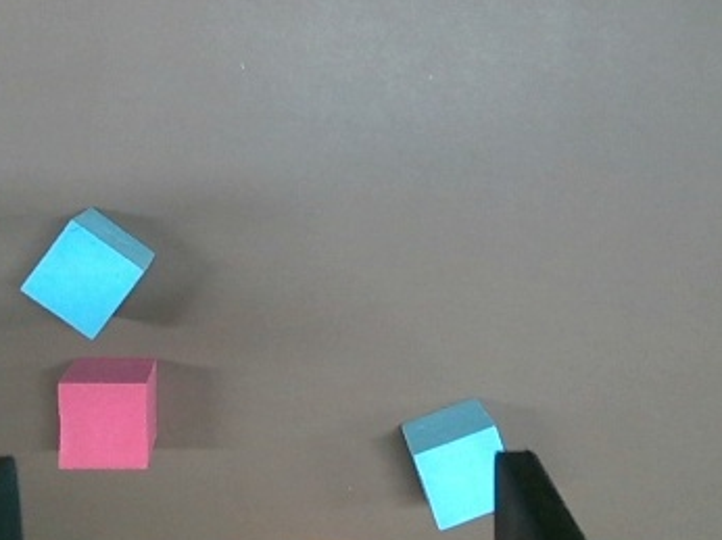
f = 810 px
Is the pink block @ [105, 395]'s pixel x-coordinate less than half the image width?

yes

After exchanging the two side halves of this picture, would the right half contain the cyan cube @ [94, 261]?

yes

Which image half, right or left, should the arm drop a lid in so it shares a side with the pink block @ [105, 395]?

left

